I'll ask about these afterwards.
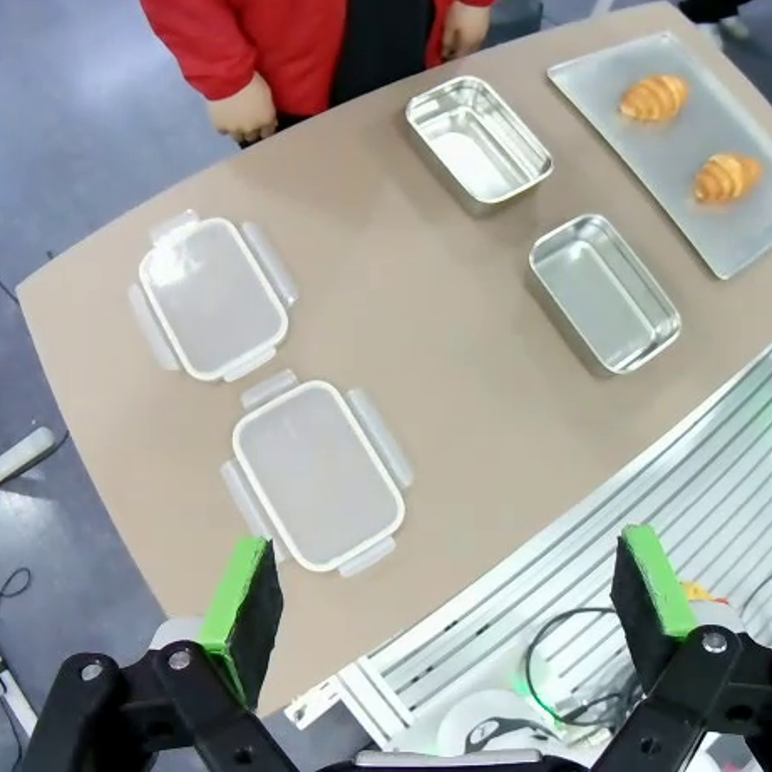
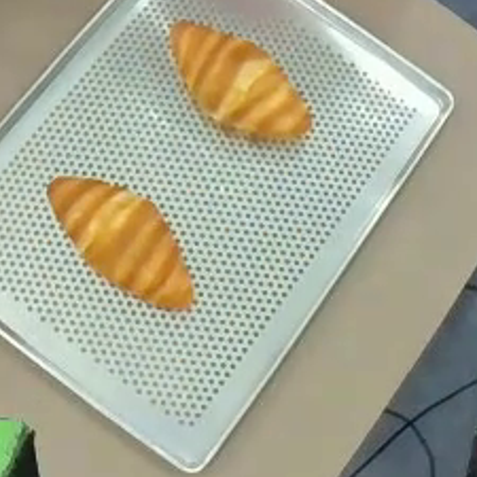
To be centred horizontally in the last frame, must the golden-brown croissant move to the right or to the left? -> right
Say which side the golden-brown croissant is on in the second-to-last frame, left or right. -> right
